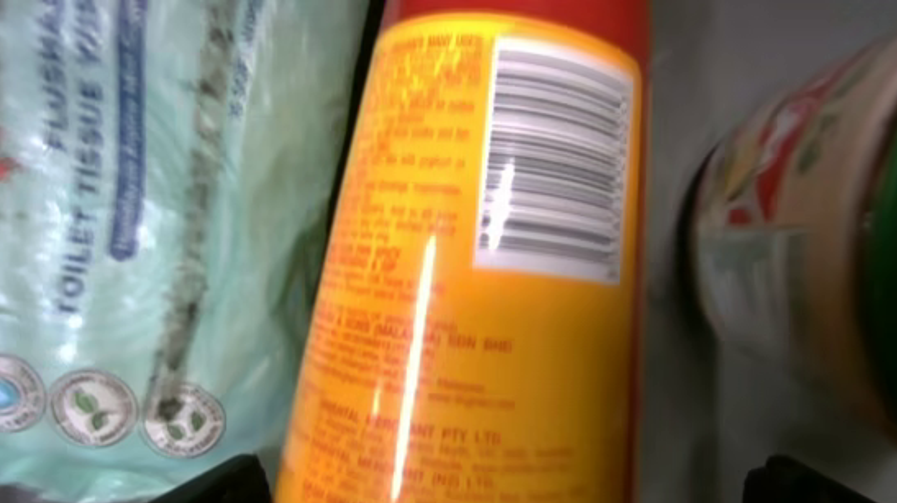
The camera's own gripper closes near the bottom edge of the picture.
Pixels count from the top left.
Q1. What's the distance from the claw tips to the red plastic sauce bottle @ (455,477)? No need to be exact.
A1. 3 centimeters

